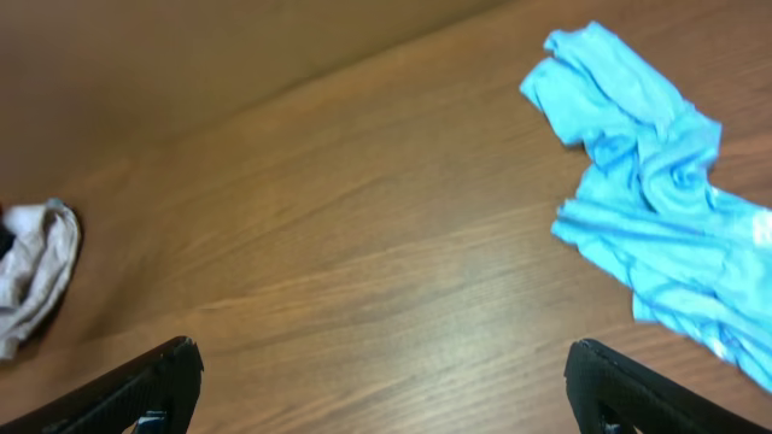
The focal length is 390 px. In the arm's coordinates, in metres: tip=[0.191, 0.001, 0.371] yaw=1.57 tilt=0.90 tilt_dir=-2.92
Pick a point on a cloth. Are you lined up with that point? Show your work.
Cloth: pixel (664, 229)
Spot straight below the gripper: (478, 389)
Offset right in the picture ≈ 0.210 m
Offset up in the picture ≈ 0.153 m
Picture right, in the arm's axes = (cos(yaw), sin(yaw)) = (cos(1.57), sin(1.57)) = (0.001, 1.000)
Picture up, in the arm's axes = (-sin(yaw), cos(yaw)) = (-1.000, 0.001)
Move = offset right × picture right + offset up × picture up = 0.210 × (0.001, 1.000) + 0.153 × (-1.000, 0.001) = (-0.153, 0.210) m
Goal = tip + move = (0.191, 0.001) + (-0.153, 0.210) = (0.038, 0.211) m
Length of the move = √((-0.153)² + 0.210²) = 0.260 m
Lined up (within 0.02 m)? 0.260 ≥ 0.02, so no
